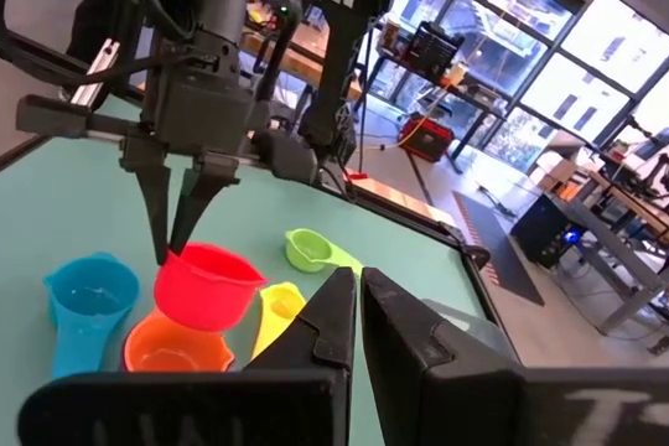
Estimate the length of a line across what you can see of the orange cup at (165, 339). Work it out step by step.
Actual size ≈ 7.8 cm
Opposite edges: (125, 339), (224, 339)
Apparent size = 224 − 125 = 99 px
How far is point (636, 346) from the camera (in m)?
3.164
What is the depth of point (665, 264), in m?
3.066
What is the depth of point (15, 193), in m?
0.445
